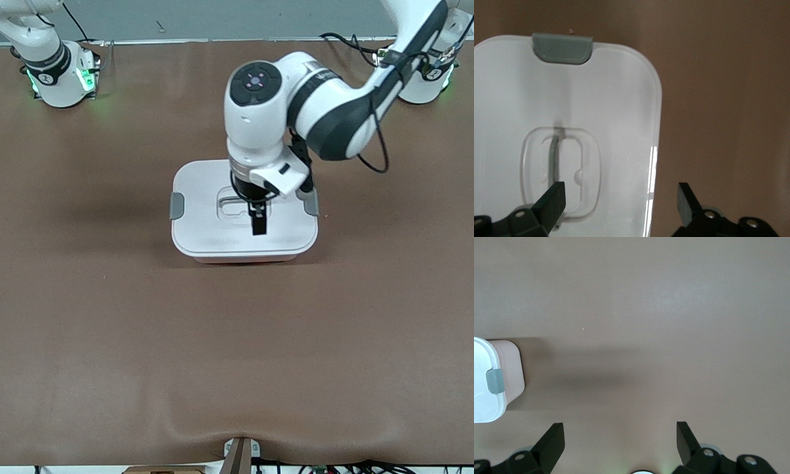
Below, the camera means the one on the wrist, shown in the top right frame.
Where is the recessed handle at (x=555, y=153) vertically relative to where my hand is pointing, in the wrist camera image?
1.7 cm up

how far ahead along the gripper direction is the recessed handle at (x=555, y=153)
6.6 cm

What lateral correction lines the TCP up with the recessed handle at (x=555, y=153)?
8.3 cm to the left

